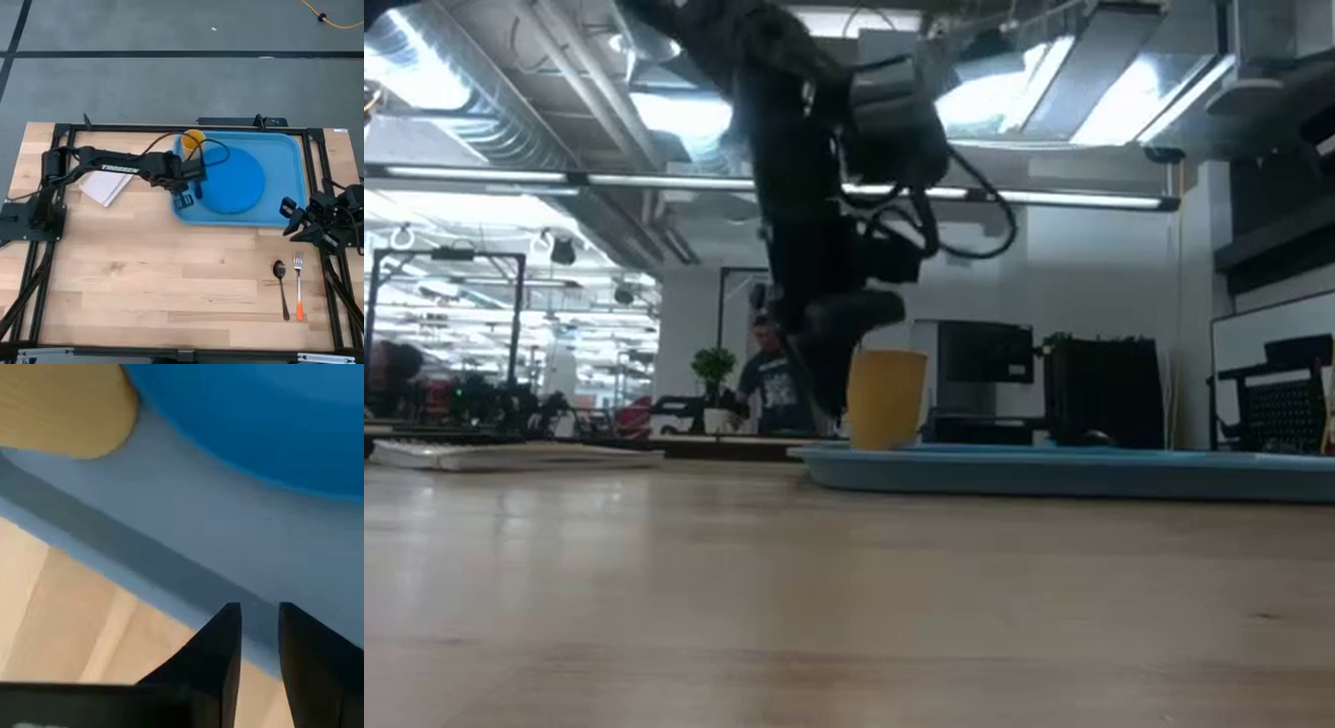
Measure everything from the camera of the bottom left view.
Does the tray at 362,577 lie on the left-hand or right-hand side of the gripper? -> Right
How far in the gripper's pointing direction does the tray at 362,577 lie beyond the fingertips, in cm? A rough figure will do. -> 4 centimeters
